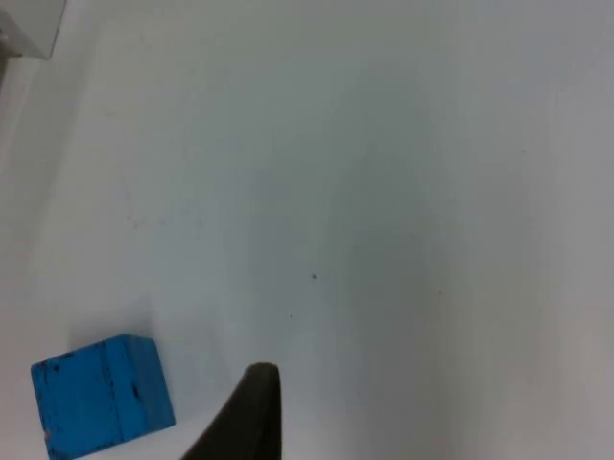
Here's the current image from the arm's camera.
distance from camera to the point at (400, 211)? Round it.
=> 35 cm
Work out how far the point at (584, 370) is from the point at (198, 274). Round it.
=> 22 cm
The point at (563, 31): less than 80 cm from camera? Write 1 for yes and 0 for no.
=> 1
